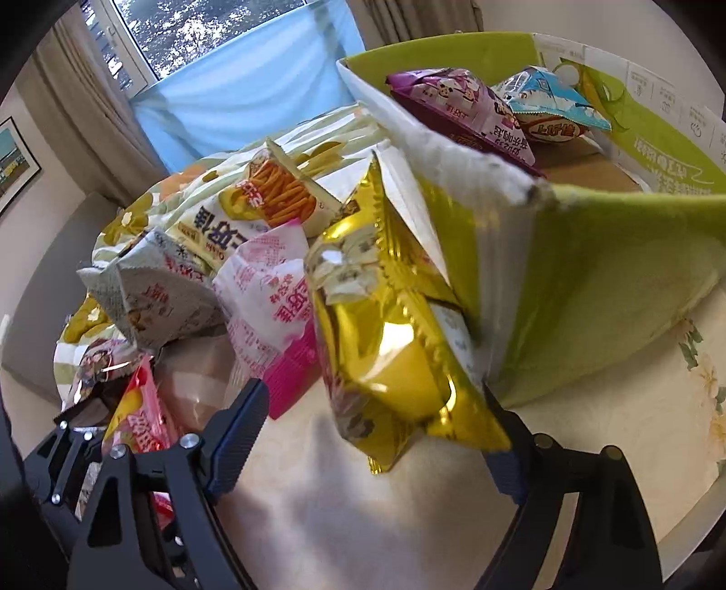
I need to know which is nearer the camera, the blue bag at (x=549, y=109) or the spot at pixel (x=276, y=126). The blue bag at (x=549, y=109), by the look of it.
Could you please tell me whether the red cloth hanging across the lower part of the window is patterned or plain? The cloth hanging across the window is actually light blue, and it looks plain.
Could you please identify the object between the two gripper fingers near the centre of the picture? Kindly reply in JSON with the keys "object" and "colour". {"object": "snack bag", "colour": "gold"}
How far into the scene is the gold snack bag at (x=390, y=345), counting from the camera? Estimated at 2.5 inches.
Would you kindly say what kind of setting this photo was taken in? A room inside a home
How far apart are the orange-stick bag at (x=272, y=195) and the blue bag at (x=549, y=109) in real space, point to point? About 9.2 inches apart.
